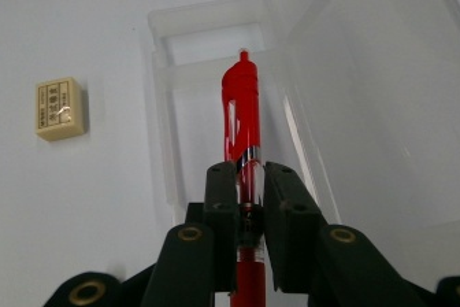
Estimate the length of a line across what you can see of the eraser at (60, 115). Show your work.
Actual span ~ 3.4 cm
Edges: (59, 80), (62, 139)
Span in the image = sqrt((62 - 59)**2 + (139 - 80)**2) = 59 px
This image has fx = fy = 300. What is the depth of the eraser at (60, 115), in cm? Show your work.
Distance = focal length * actual span / span in the image = 300 * 3.4 / 59 = 17.3 cm
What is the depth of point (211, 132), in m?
0.17
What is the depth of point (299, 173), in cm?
15.8
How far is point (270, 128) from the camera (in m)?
0.17
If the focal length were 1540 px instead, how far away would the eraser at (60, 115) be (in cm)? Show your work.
Distance = focal length * actual span / span in the image = 1540 * 3.4 / 59 = 88.7 cm
